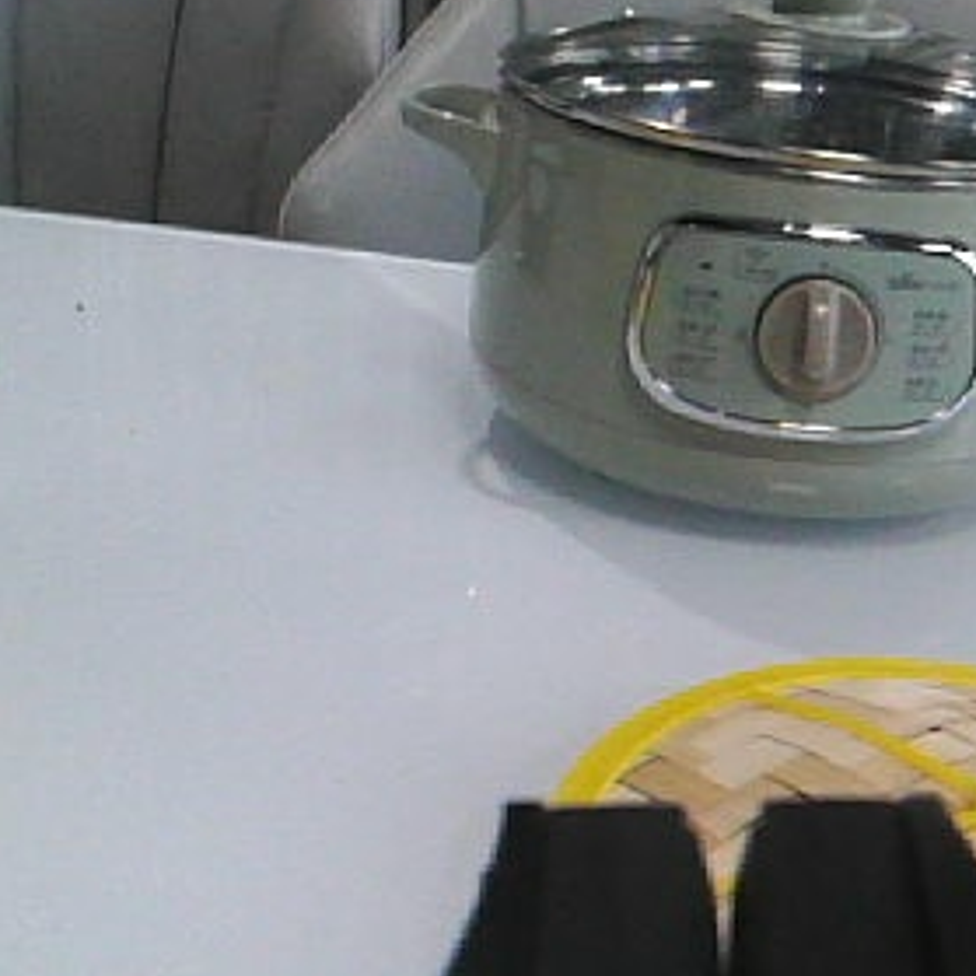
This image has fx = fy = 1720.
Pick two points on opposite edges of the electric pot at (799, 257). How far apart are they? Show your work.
Real size: about 18.6 cm
Opposite edges: (777, 510), (809, 15)
Size in the image = sqrt((809 - 777)^2 + (510 - 15)^2) = 496 px
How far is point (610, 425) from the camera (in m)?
0.602
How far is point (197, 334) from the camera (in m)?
0.754
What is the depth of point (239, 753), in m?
0.464
